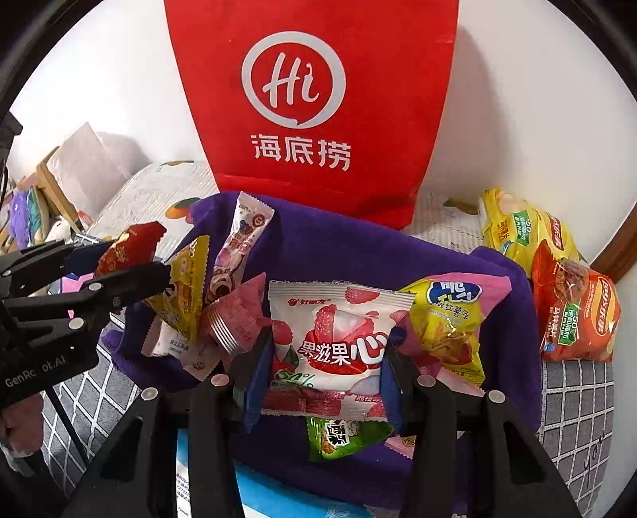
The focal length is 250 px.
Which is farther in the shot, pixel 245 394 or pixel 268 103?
pixel 268 103

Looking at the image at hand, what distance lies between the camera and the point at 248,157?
21.7cm

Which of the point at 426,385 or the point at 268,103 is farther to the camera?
the point at 268,103

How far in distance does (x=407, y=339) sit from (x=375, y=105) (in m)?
0.163

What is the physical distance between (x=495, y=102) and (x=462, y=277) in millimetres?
227

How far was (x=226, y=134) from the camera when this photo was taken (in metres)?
0.196

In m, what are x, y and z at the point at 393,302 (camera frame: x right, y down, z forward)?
(0.031, 0.014, 0.106)

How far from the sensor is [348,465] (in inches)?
5.16

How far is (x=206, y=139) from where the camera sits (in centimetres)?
20.6

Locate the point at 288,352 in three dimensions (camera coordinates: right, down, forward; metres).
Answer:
(-0.015, 0.035, 0.100)

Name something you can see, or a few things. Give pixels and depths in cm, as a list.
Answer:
- white strawberry packet (335, 314): 10.2 cm
- purple fabric bin (318, 246): 23.0 cm
- tall red paper bag (303, 99): 15.0 cm

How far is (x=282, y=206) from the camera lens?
9.17 inches

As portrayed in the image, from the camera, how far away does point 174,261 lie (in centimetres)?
14.5

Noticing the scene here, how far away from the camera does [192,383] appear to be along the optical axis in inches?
6.11

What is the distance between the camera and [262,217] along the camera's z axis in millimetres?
220

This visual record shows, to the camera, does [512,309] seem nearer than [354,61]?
No

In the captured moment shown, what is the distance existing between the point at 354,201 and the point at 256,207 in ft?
0.301

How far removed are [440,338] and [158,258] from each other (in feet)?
0.957
